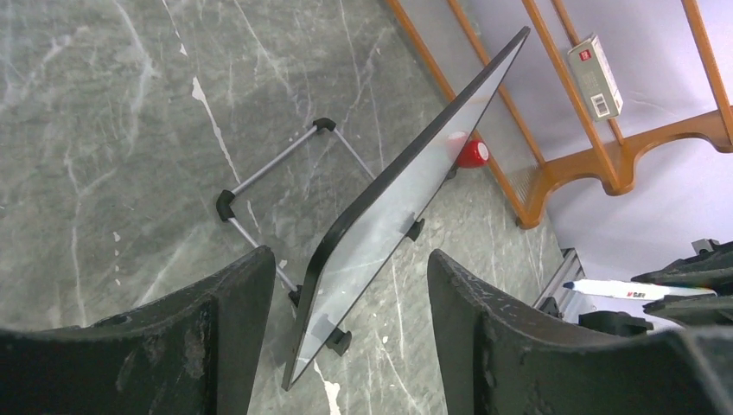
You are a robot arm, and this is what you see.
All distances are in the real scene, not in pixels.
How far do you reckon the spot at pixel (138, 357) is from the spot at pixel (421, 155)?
5.9 inches.
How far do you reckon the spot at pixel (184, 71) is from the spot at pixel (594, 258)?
32.4 inches.
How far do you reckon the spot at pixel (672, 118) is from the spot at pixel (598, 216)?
8.5 inches.
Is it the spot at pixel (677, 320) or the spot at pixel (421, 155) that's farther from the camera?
The spot at pixel (677, 320).
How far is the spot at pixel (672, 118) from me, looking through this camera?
24.4 inches.
